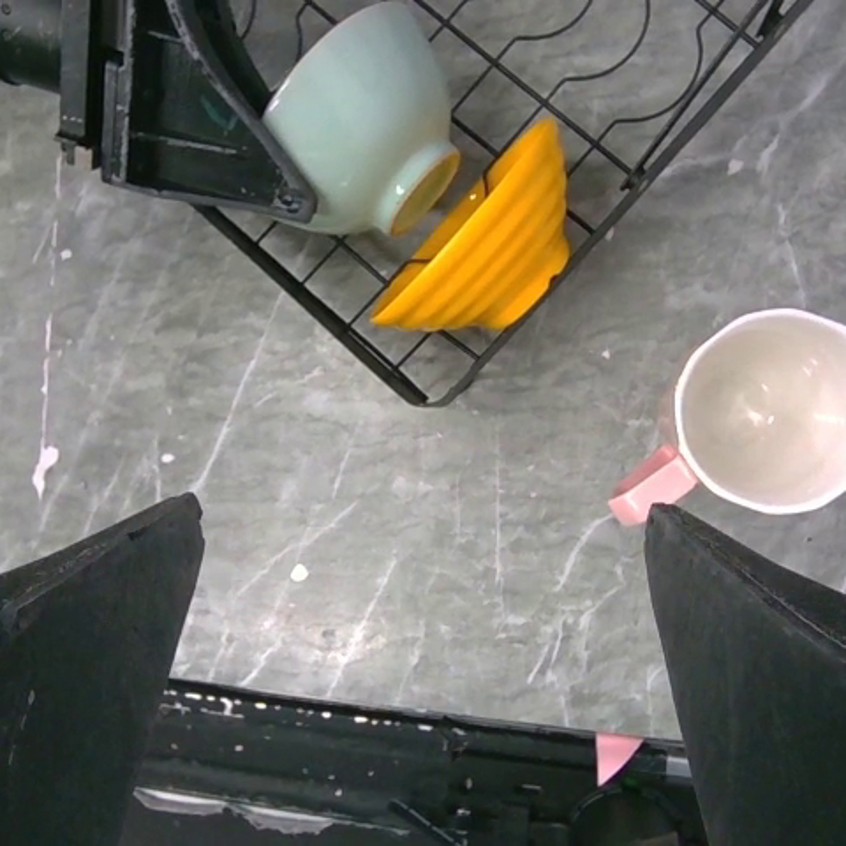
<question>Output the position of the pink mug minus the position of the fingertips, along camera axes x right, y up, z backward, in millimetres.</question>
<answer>(177, 24, -246)</answer>
